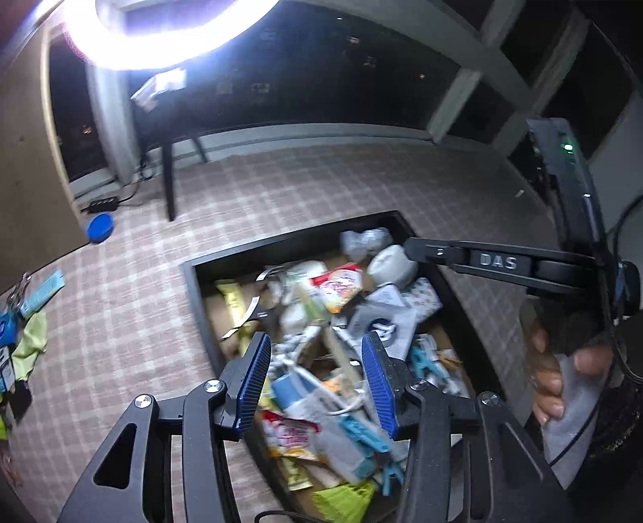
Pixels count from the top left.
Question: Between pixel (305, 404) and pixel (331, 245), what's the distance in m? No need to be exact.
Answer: about 0.21 meters

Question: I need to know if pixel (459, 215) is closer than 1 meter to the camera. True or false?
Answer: true

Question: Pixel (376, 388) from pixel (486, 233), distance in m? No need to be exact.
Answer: about 0.67 meters

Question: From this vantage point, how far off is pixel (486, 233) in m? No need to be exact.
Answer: about 0.56 meters

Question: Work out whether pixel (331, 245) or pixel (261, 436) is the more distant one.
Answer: pixel (331, 245)

